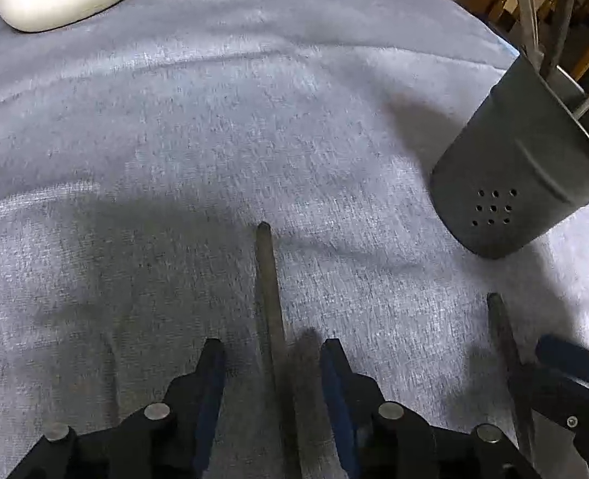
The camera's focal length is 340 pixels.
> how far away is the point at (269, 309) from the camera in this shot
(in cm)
13.4 cm.
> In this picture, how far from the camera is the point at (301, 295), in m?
0.139 m.
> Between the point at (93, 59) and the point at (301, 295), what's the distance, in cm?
21.7 cm.
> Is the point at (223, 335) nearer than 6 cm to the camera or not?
No.
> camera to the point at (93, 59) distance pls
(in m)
0.185 m.
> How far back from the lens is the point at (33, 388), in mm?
96 mm.
